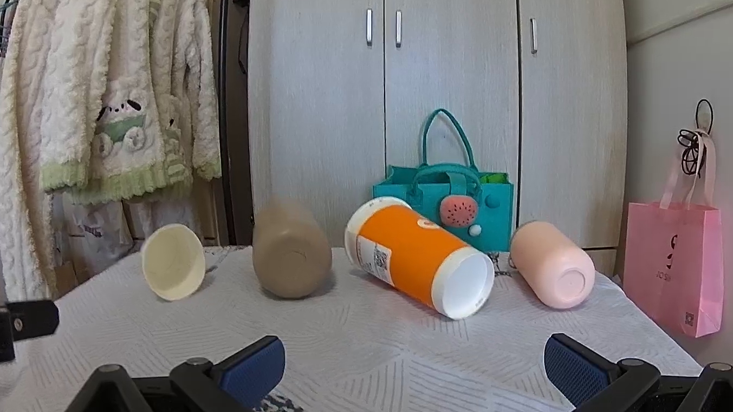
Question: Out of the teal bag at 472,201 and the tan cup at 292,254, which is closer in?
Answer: The tan cup, it seems.

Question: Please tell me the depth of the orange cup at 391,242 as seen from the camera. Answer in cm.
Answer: Depth: 35.2 cm.

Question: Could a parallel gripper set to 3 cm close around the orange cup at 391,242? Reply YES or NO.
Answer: NO.

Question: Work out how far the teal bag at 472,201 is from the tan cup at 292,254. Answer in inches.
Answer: Roughly 20.6 in in a straight line.

